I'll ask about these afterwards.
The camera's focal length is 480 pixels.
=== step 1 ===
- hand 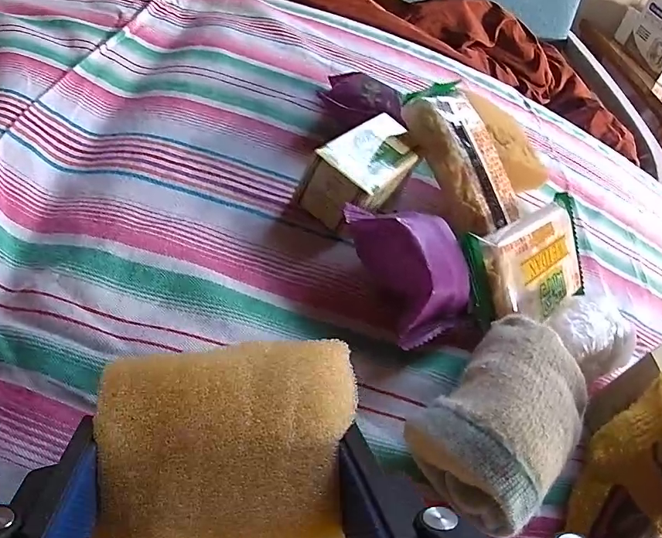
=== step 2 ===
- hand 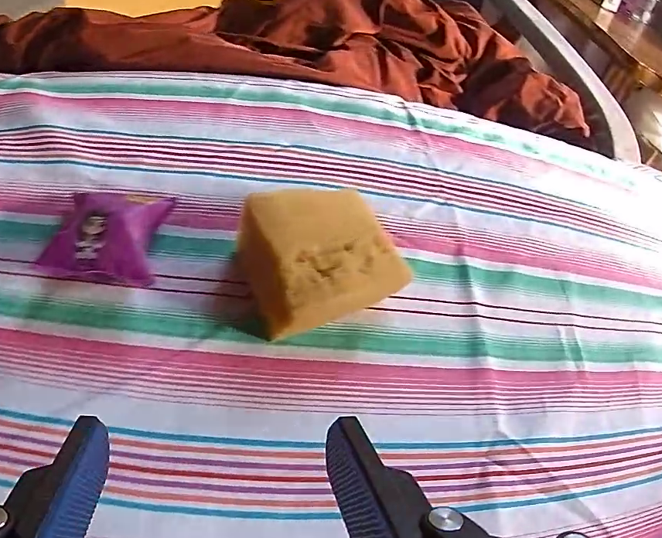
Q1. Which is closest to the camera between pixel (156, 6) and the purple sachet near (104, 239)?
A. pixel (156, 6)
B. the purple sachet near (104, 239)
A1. B

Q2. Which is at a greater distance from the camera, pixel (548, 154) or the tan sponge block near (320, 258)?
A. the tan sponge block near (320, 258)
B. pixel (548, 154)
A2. B

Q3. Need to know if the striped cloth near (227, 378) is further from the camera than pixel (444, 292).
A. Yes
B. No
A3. B

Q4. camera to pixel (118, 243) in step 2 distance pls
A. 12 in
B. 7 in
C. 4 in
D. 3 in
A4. B

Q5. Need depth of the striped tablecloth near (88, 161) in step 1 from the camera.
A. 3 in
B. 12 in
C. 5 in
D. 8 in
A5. D

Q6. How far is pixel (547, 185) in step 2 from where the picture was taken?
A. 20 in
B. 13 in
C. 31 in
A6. B

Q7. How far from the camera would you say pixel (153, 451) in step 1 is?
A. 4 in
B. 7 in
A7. A

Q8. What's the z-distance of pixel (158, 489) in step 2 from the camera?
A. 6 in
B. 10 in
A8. A

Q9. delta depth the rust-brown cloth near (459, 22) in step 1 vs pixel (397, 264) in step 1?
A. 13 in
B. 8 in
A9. A

